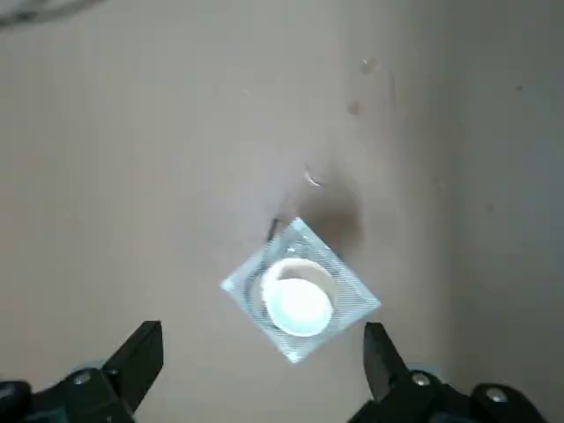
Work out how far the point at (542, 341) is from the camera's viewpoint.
It's roughly 46.4 centimetres from the lens.
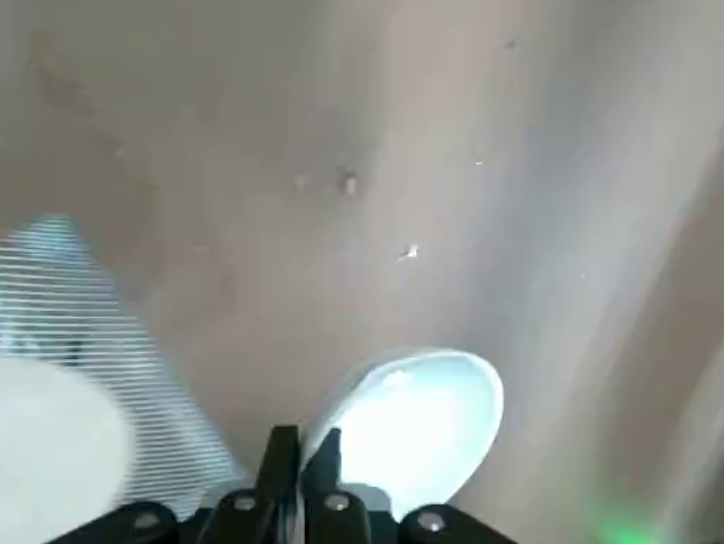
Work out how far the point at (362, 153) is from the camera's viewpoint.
It's roughly 33.8 centimetres from the lens.
